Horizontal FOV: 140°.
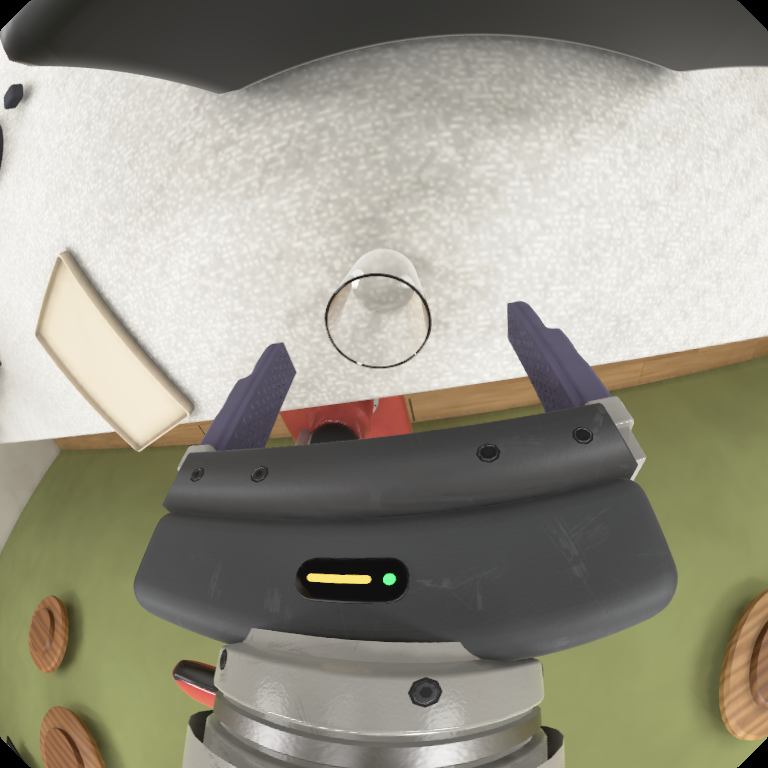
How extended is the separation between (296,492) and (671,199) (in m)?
0.395

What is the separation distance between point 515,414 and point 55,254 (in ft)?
5.126

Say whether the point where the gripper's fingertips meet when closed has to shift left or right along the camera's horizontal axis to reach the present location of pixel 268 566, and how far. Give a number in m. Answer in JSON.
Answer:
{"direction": "left", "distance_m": 0.026}

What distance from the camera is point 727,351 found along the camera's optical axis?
1.060m

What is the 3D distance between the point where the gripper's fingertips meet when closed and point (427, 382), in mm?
195

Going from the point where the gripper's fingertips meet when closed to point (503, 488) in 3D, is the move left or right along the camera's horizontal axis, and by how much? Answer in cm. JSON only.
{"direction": "right", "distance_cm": 1.6}

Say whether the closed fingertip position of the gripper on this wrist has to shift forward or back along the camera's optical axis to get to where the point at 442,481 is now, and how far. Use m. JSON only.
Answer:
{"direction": "back", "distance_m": 0.095}

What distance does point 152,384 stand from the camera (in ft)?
1.173

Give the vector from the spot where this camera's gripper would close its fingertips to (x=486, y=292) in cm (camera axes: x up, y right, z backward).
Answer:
(6.3, 9.0, -12.3)

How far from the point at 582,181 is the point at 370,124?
7.38 inches

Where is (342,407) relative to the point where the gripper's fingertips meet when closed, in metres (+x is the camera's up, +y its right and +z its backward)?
(-0.073, -0.095, -0.526)

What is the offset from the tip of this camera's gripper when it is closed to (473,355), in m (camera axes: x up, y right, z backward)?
(0.007, 0.088, -0.165)

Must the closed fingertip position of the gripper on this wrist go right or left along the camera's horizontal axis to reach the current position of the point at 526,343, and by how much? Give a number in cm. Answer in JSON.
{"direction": "right", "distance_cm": 5.1}

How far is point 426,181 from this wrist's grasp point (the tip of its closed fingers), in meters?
0.159

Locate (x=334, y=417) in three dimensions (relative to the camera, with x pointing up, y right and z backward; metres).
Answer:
(-0.072, -0.106, -0.667)

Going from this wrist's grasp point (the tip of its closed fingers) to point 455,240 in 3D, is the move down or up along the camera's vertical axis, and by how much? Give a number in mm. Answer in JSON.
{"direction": "up", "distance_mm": 101}

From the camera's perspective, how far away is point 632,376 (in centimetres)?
122.9

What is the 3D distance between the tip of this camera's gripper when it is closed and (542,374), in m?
0.073

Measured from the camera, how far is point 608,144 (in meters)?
0.170

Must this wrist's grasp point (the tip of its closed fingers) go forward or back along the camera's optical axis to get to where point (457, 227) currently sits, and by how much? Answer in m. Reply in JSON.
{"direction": "forward", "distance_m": 0.088}
